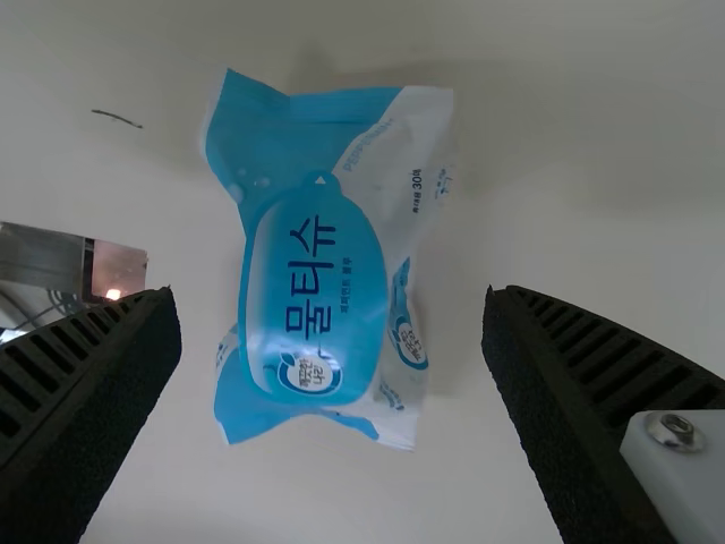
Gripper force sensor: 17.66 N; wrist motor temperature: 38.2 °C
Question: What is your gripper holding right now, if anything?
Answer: Your gripper isn't holding anything; its jaws are open.

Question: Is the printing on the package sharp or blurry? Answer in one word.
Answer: Sharp

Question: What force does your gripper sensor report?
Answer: 17.66 N

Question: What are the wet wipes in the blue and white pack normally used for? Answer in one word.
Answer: Cleaning

Question: Depth-wise, which is further back, the wet wipes pack at pixel (312,285) or the surface at (101,510)? Answer in JSON.
Answer: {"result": "surface at (101,510)"}

